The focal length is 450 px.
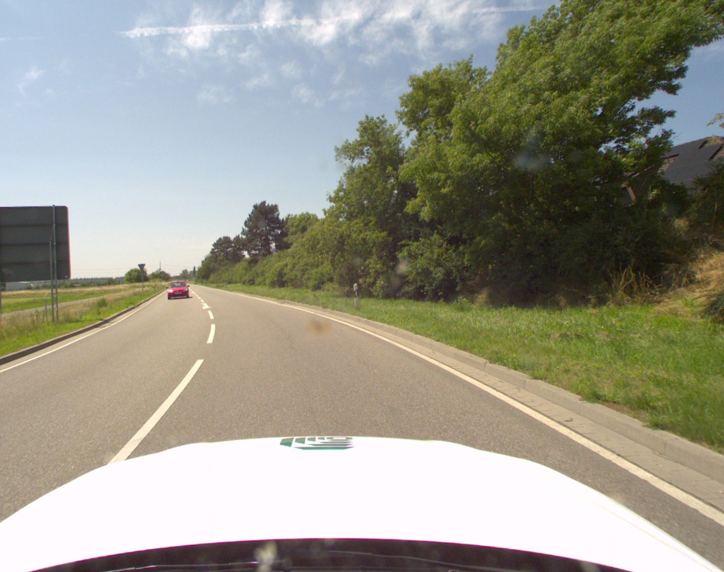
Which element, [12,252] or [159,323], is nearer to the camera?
[159,323]

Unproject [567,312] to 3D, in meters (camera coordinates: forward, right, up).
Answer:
(12.82, 5.43, -0.69)

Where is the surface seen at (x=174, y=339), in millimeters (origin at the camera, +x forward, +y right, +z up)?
(10777, -4744, -1345)

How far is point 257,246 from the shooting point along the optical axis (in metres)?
65.4

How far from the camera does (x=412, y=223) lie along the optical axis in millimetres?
22873

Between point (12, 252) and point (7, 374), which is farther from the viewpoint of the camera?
point (12, 252)

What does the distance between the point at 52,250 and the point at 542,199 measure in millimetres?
19149

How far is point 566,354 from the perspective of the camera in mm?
7399

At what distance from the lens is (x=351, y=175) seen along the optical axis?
24.5 m

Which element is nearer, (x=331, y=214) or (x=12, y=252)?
(x=12, y=252)

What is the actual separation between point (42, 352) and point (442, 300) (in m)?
13.9

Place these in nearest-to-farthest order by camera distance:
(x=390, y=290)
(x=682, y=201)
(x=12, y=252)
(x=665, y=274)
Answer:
(x=665, y=274), (x=682, y=201), (x=12, y=252), (x=390, y=290)

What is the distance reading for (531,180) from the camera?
16788 millimetres

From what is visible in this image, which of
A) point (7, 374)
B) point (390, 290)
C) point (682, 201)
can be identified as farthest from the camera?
point (390, 290)

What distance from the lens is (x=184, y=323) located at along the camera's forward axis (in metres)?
14.7

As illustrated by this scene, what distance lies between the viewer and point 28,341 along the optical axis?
11.1m

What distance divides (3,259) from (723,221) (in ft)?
79.0

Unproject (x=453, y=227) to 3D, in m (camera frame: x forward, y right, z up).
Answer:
(16.13, 3.11, 2.05)

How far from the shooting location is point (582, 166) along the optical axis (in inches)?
541

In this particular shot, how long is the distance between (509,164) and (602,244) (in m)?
3.70

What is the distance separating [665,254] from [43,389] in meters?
15.2

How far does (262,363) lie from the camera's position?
7.54 m

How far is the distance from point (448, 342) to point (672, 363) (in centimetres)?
329
